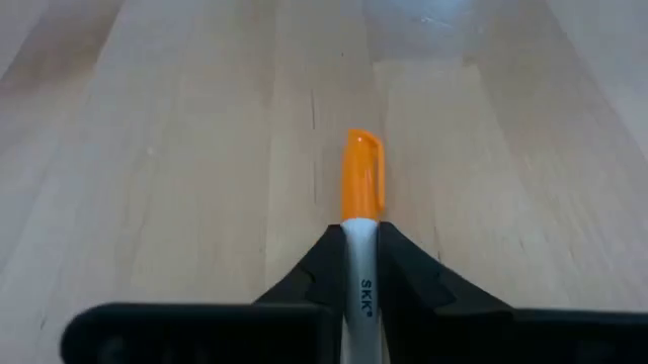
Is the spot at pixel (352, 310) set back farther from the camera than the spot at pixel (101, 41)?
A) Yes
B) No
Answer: B)
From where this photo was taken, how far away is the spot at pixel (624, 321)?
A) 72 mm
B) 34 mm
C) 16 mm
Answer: B)
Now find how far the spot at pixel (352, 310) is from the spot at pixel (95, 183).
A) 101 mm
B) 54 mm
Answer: A)
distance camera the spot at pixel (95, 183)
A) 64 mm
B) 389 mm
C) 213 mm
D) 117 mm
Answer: D)
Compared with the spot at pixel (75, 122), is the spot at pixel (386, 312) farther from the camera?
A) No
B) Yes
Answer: A)
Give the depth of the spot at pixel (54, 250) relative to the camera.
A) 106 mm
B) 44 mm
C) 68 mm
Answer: A)
